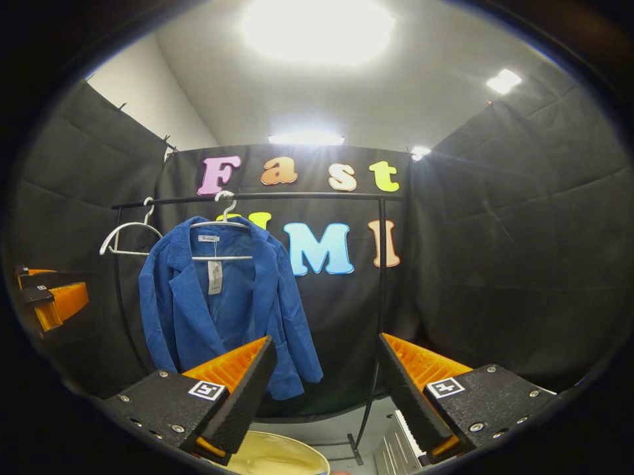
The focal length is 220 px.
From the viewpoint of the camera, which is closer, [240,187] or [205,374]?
[205,374]

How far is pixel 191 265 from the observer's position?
1.267 ft

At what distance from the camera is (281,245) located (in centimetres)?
59.9

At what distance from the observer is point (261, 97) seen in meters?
1.907

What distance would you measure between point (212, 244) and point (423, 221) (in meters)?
1.089

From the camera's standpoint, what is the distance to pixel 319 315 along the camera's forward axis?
987 mm

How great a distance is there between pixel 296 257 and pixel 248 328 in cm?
57.0

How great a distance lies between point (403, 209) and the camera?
1.193 meters

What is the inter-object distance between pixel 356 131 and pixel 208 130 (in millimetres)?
2155

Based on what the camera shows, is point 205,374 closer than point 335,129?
Yes

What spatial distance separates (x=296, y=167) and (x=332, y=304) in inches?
37.00

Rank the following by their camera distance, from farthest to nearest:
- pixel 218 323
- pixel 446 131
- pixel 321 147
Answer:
pixel 446 131, pixel 321 147, pixel 218 323

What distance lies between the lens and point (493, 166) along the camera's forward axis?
64.3 centimetres

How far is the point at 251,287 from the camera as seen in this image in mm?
543

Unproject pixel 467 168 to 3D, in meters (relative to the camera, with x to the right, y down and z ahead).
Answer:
(0.746, -0.399, 0.801)

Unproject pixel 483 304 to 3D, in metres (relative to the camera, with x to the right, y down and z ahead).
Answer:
(0.693, 0.316, 0.637)

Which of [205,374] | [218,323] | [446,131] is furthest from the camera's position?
[446,131]

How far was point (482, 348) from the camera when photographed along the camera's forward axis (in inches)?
21.83

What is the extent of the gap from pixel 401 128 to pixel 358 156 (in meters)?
1.855

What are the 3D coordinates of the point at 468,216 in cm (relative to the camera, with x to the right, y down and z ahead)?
(71.1, -11.7, 80.3)

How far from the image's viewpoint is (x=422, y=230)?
1.105m

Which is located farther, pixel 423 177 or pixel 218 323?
pixel 423 177

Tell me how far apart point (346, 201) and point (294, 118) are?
6.585 feet
